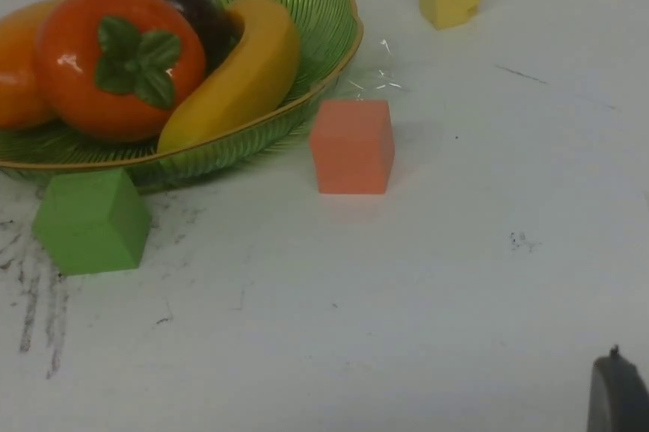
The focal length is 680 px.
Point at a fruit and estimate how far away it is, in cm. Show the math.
Location: (120, 55)
Opposite edges: (64, 120), (165, 0)
Size in the image = √((165 − 64)² + (120 − 0)²) = 157 px
Physical size ≈ 8.3 cm
Depth = focal length × physical size / size in the image = 680 × 8.3 / 157 = 35.9 cm
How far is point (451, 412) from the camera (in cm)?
25.5
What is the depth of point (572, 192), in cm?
34.0
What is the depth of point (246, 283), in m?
0.313
